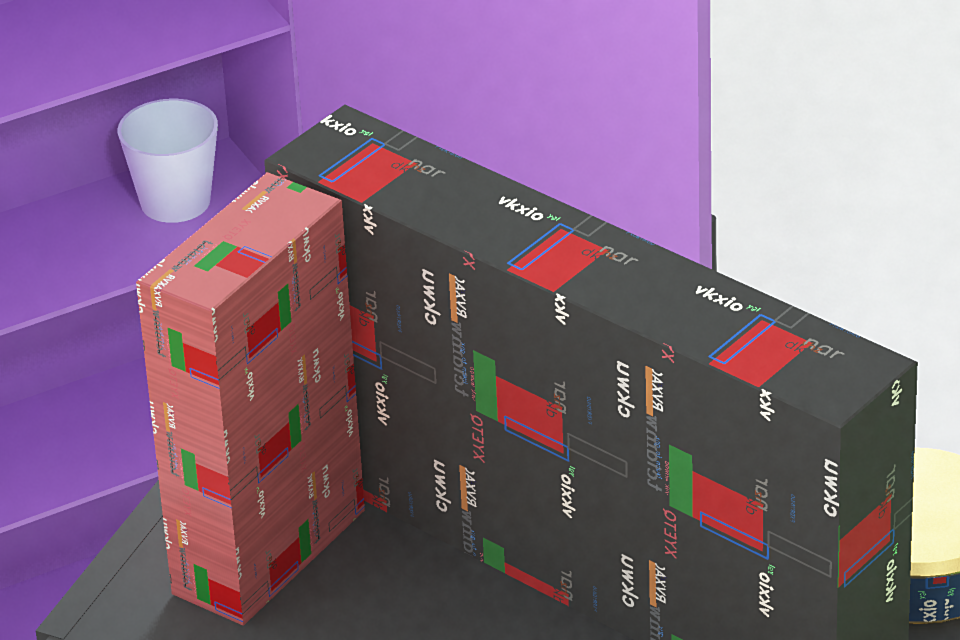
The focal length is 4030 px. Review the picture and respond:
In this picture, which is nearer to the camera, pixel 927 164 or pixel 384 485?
pixel 384 485

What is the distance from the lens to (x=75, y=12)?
3.316m

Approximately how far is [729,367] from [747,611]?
12.1 centimetres

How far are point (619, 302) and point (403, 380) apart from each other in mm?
142

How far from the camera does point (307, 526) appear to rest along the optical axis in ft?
5.799

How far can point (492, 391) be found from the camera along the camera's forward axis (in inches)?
67.25

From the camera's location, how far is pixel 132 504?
3.698 m

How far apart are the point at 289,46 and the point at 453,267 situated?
5.387ft

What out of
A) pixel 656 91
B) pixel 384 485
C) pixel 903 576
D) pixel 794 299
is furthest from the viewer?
pixel 794 299

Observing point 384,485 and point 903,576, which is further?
point 384,485

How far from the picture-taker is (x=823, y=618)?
5.377 ft

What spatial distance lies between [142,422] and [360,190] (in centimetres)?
184.7

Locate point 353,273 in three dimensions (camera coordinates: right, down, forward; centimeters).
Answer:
(-5.4, -2.0, 173.1)

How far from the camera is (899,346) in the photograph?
3916mm

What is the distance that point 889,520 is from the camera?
1.638 m

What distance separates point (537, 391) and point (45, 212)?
1.803 m

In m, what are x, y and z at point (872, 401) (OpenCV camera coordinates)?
(0.154, 0.032, 1.586)

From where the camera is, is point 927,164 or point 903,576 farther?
point 927,164

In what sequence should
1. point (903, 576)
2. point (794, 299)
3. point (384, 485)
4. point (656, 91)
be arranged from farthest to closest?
point (794, 299) > point (656, 91) > point (384, 485) > point (903, 576)

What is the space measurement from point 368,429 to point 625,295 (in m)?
0.185

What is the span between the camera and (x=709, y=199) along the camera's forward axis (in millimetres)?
3026

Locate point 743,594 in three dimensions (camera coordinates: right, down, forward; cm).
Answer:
(10.9, 11.3, 166.5)

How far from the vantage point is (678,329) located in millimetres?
1625
